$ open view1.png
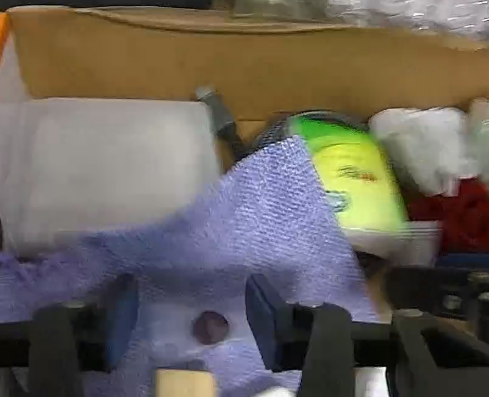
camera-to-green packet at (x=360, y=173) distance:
0.21m
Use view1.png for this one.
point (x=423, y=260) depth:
0.20m
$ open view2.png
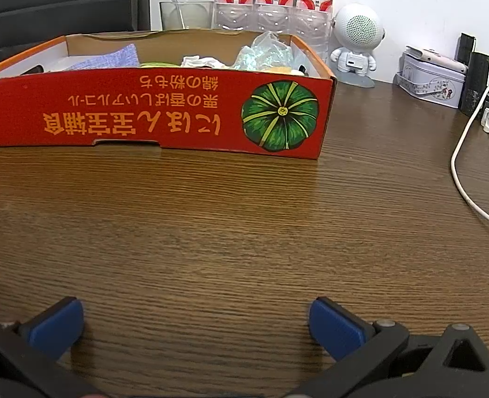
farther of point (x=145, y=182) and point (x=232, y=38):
point (x=232, y=38)
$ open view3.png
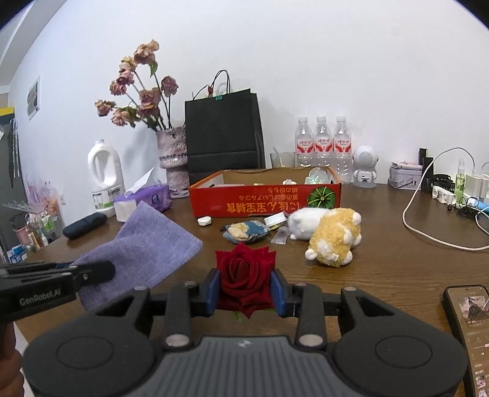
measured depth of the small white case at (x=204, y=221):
0.47m
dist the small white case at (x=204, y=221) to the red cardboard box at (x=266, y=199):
0.13m
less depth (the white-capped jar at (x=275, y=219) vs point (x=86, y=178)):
the white-capped jar at (x=275, y=219)
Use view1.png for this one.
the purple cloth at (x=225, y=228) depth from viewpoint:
0.15m
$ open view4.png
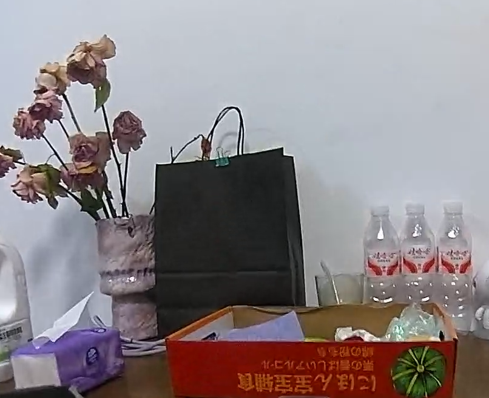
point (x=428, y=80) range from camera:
0.76m
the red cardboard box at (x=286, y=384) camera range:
0.45m
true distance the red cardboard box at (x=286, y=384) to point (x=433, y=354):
0.16m
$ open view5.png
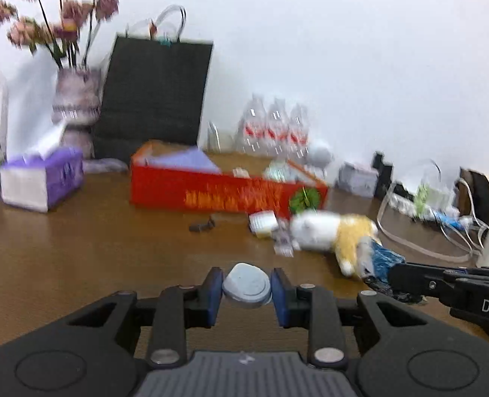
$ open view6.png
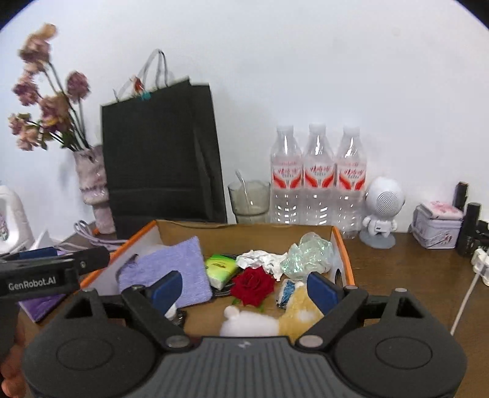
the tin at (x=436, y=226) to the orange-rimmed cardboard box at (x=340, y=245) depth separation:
0.05m
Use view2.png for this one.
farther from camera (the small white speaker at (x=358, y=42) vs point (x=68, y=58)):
the small white speaker at (x=358, y=42)
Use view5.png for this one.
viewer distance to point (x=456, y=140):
0.87m
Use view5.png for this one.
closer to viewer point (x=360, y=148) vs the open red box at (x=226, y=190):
the open red box at (x=226, y=190)
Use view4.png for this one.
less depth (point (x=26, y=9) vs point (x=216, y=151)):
point (x=216, y=151)
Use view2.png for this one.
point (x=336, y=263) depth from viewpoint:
0.19m
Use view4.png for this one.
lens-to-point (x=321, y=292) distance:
0.78m
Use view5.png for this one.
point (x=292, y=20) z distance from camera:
0.68m
